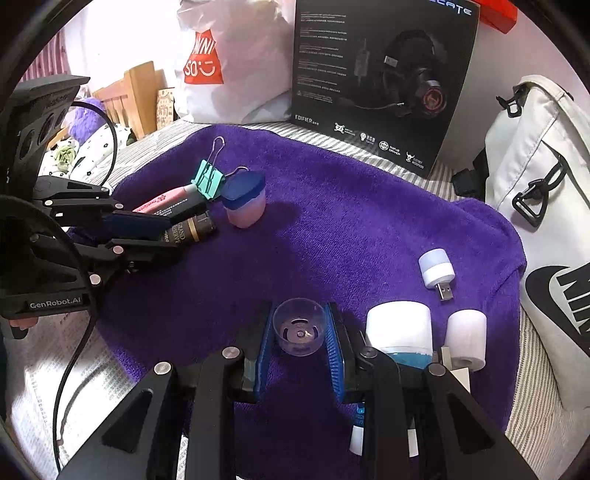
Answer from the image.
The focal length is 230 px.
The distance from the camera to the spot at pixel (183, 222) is 16 cm.
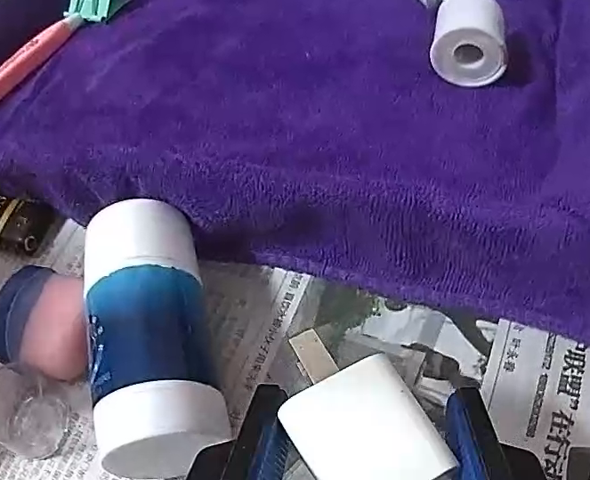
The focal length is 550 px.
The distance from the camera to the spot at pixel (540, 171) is 17 cm.
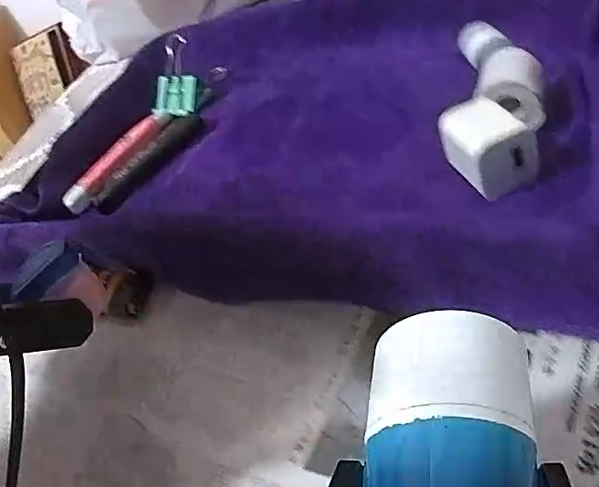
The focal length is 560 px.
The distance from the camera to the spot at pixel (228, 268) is 21 cm.
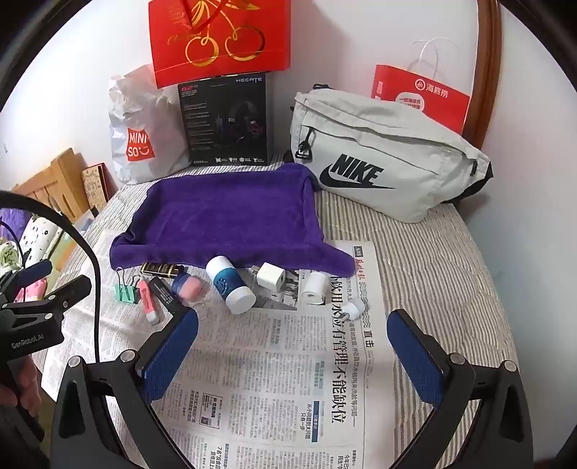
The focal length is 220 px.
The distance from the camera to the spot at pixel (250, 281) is 30 cm.
